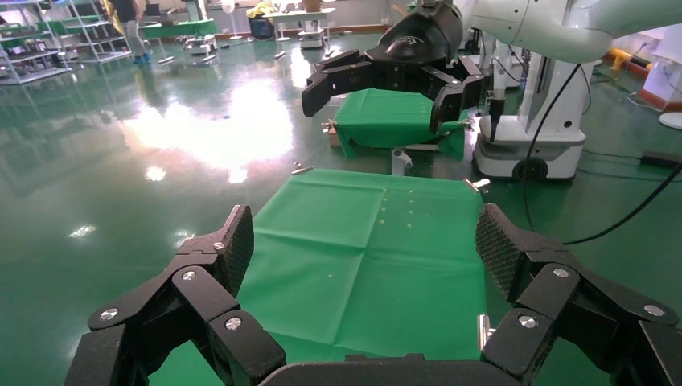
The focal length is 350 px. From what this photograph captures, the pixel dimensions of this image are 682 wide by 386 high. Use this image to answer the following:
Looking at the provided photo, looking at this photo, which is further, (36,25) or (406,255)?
(36,25)

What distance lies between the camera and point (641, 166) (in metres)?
1.77

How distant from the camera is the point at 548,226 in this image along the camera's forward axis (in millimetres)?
1352

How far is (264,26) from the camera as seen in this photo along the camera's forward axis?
15.776 ft

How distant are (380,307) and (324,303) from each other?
0.11 metres

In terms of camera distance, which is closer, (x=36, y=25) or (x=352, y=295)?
(x=352, y=295)

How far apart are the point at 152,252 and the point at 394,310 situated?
1.09 m

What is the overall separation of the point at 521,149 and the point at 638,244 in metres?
0.58

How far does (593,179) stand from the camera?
165.1 centimetres

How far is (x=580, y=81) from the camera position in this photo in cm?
144.1

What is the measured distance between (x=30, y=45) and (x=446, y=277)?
17.696 feet

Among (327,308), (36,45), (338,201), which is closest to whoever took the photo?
(327,308)

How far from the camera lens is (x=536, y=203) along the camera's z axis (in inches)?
58.16

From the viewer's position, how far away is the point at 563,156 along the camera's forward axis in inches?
62.24

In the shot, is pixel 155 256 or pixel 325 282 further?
pixel 155 256

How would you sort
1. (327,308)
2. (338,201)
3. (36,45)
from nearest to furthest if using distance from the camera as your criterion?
(327,308)
(338,201)
(36,45)

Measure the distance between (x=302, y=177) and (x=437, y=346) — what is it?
66.4 centimetres

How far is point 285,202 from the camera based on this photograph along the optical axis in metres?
1.00

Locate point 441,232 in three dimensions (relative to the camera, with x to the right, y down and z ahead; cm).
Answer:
(25.5, 8.9, 89.9)

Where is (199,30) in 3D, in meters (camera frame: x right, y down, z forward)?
(-1.815, -2.139, 4.442)

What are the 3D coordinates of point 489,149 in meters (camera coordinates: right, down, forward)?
(0.698, -0.224, 1.651)

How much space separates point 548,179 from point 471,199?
34.34 inches

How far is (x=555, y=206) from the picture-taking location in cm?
146.3
